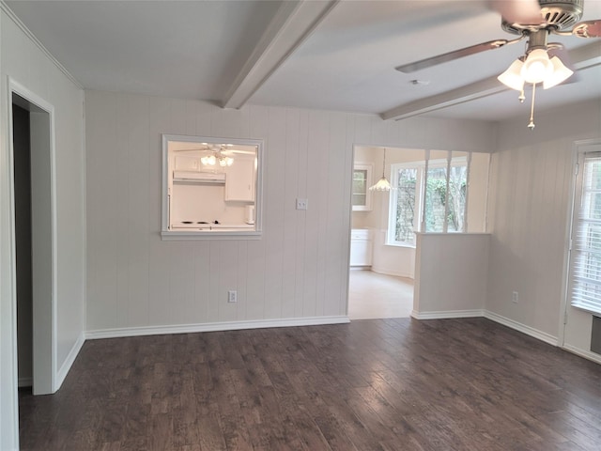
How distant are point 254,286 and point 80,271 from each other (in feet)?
5.42

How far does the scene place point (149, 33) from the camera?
7.72ft

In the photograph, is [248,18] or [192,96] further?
[192,96]

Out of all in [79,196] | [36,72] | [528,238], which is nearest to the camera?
[36,72]

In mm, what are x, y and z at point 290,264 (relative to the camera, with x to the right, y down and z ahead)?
(-107, 422, 4453)

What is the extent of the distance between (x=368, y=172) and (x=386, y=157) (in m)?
0.51

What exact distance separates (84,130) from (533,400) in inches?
169

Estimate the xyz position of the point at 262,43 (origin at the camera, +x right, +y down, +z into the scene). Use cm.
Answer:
(-22, -105, 238)

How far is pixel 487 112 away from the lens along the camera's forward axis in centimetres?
436

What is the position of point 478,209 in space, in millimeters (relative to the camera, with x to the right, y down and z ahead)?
(2253, -208, 5211)

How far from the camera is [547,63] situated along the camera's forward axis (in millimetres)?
1734

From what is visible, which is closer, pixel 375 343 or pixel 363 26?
pixel 363 26

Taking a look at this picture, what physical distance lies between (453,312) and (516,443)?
264 cm

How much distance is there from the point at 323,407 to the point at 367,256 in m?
5.48

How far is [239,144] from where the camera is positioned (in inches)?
167

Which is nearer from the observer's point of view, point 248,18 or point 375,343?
point 248,18

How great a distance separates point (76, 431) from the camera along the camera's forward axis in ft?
7.99

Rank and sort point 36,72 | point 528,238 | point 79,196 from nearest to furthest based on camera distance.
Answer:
point 36,72
point 79,196
point 528,238

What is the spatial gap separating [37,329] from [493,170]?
16.1ft

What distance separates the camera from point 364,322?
4707mm

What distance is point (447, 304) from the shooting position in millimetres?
4984

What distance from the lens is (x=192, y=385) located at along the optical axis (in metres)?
3.04

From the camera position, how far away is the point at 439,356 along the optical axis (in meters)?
3.74
